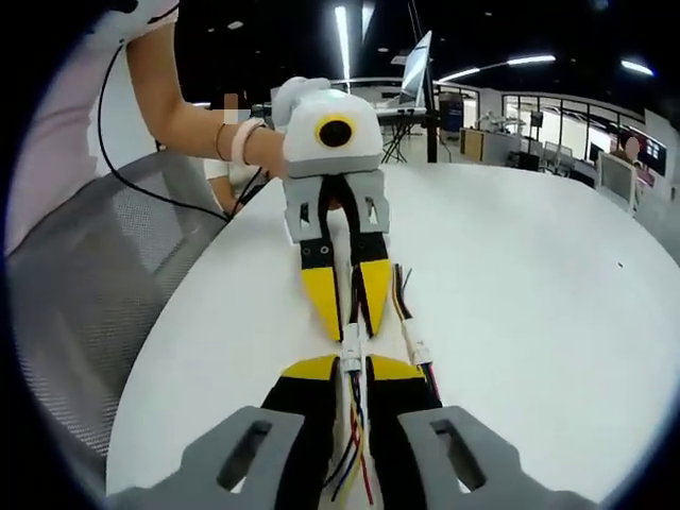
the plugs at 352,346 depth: 0.13 m
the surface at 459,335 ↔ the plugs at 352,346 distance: 0.07 m
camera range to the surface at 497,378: 0.10 m
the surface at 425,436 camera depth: 0.05 m
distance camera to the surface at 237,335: 0.15 m
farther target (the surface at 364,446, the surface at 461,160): the surface at 461,160
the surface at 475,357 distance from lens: 0.11 m
